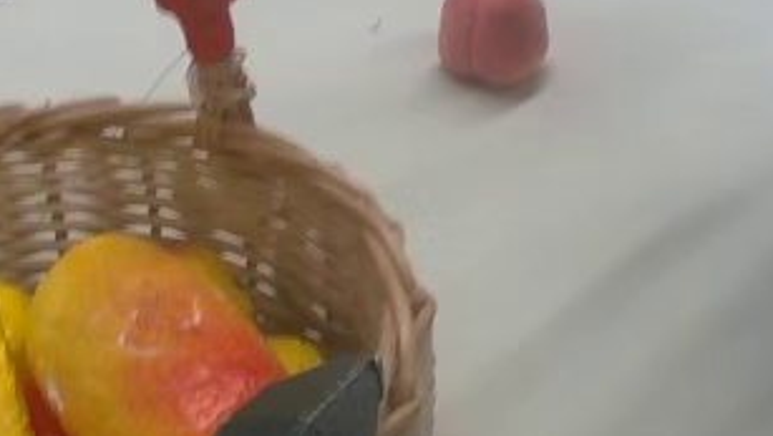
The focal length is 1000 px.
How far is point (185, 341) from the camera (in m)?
0.256
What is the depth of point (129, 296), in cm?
26.7
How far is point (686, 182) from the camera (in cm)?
47.5
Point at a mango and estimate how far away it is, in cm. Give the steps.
Location: (147, 354)
Opposite edges: (70, 434), (208, 274)
Size in pixels = sqrt((208 - 70)**2 + (434 - 274)**2) = 211 px
Real size ~ 5.8 cm
Depth = focal length * real size / size in pixels = 1000 * 5.8 / 211 = 27.5 cm
